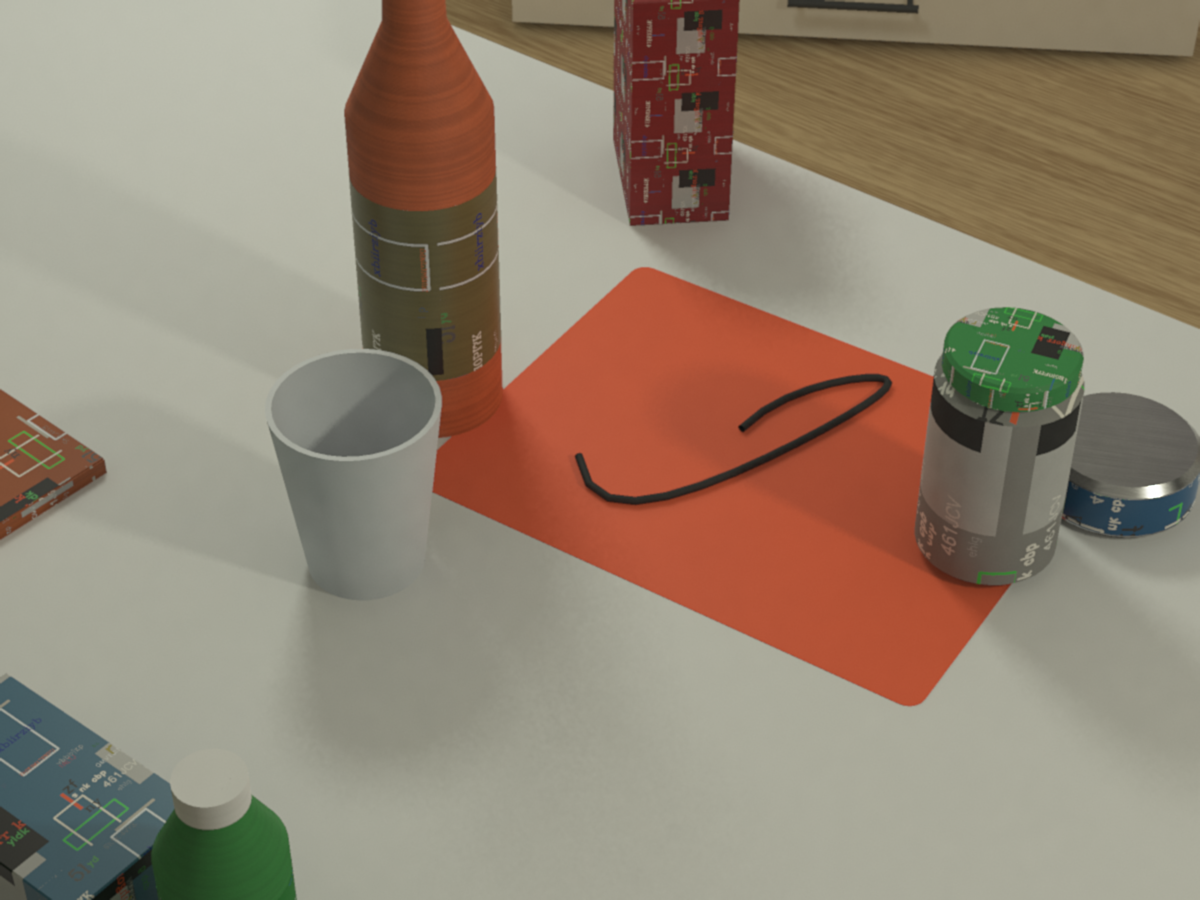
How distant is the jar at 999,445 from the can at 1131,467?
118 millimeters.
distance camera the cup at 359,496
1111 millimeters.
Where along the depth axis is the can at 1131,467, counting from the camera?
1196 millimeters.
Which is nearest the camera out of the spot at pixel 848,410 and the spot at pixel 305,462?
The spot at pixel 305,462.
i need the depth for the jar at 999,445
1112 millimeters.
